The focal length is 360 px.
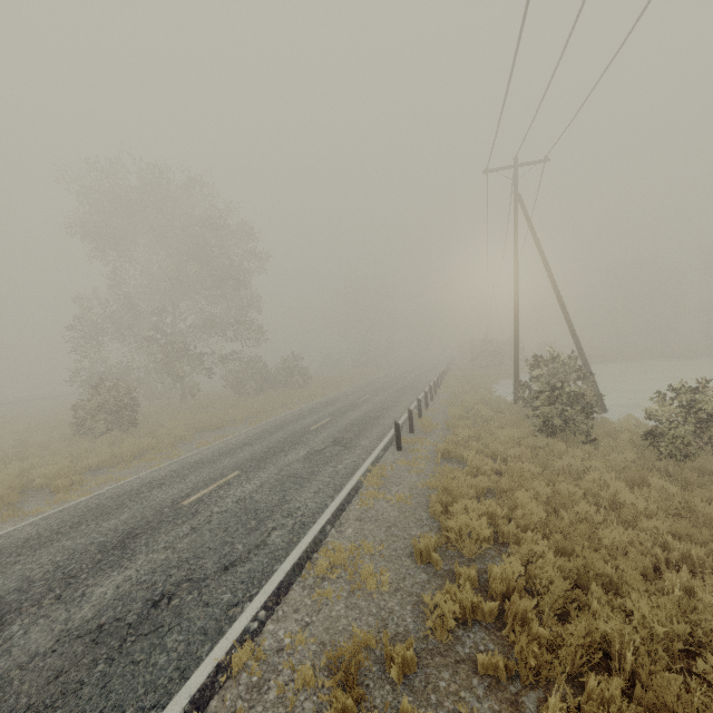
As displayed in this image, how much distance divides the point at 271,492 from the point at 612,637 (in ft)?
23.1

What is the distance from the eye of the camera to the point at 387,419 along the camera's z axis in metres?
16.9

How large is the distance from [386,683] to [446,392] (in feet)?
70.8

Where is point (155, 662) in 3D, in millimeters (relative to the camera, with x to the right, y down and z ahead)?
(-2399, 3649, 4254)

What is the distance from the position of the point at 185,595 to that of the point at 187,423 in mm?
15043

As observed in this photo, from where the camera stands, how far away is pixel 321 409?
817 inches

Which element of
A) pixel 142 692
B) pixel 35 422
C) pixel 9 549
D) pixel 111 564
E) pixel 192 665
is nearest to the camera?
pixel 142 692

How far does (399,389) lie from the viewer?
1061 inches

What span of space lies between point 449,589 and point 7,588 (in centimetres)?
705

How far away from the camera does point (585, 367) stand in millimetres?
16719

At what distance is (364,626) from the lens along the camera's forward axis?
4.80 meters

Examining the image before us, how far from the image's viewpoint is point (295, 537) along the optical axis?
689 cm

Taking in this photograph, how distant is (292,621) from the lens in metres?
4.97

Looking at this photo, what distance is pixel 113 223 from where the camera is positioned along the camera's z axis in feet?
81.2

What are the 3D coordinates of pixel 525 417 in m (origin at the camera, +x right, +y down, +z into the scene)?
(7.21, 2.59, 15.23)

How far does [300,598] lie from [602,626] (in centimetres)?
396

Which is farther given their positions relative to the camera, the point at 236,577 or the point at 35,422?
the point at 35,422

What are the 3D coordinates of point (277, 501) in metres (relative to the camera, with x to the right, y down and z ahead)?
(-1.86, 3.45, 8.45)

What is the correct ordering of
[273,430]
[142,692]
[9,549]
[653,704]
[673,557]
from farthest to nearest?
[273,430]
[9,549]
[673,557]
[142,692]
[653,704]

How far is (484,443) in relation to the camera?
12281 millimetres

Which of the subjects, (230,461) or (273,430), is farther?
(273,430)

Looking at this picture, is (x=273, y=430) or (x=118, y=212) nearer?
(x=273, y=430)
